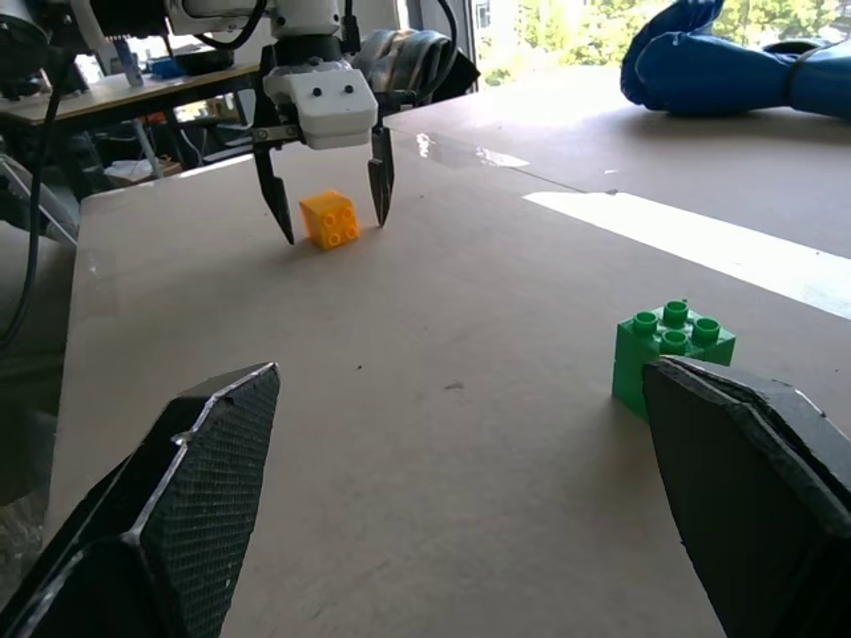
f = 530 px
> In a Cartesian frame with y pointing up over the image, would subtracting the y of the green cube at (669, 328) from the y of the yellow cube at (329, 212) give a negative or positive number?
positive
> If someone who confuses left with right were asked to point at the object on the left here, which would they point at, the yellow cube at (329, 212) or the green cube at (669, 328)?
the green cube
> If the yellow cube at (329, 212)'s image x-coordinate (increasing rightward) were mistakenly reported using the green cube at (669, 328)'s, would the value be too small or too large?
too large
